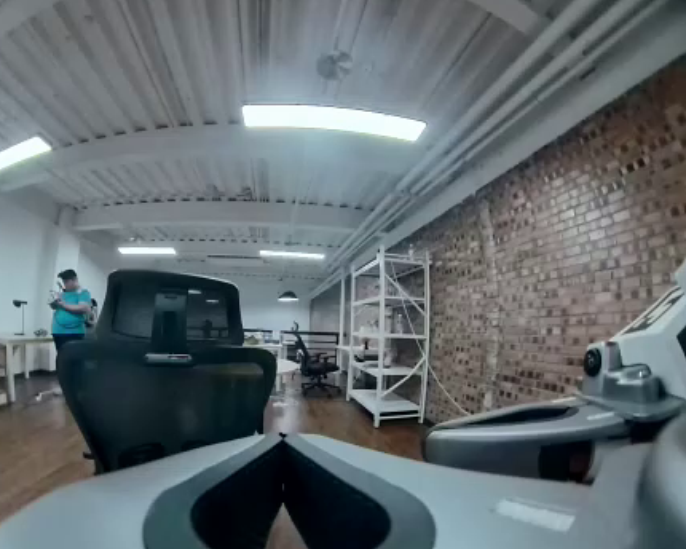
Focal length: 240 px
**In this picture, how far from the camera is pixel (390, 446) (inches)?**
Approximately 77.4 in

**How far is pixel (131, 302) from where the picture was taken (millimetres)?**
Approximately 379 mm

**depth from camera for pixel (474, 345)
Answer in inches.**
Approximately 84.3 in

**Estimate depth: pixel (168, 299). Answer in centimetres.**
Approximately 37.5 cm

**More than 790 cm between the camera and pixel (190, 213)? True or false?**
False

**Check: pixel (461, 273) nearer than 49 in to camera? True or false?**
False

